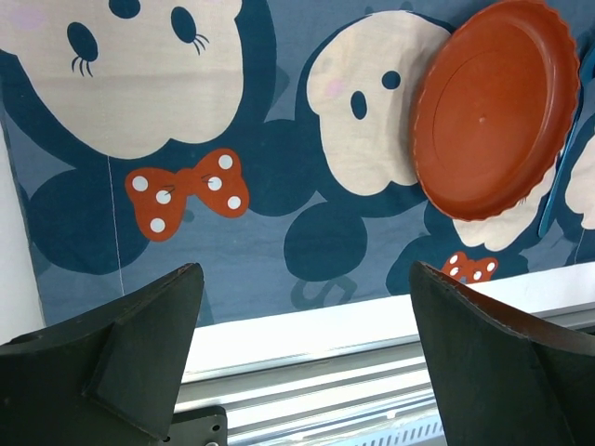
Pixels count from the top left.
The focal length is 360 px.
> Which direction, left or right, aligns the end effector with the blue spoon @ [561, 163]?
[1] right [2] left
1
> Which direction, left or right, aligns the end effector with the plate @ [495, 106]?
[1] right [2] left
1
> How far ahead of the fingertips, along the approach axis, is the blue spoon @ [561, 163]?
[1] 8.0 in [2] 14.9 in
1
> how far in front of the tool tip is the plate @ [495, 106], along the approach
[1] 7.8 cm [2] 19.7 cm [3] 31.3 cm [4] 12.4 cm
2
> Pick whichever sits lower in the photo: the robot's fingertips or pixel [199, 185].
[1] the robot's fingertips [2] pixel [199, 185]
1
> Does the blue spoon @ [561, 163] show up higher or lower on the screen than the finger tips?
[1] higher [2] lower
1
